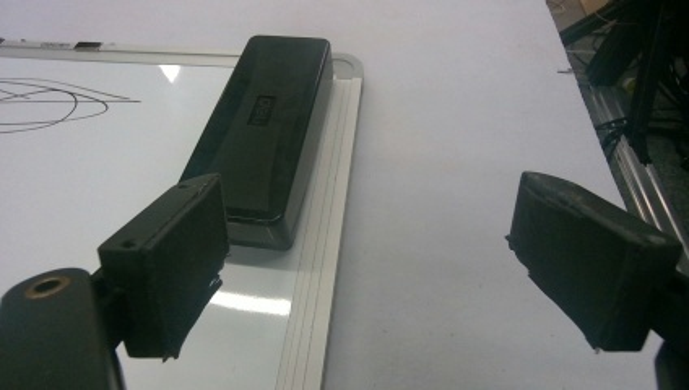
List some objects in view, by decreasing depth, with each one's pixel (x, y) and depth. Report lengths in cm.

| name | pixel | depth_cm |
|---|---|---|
| whiteboard | [88, 142] | 21.0 |
| black whiteboard eraser | [262, 134] | 16.8 |

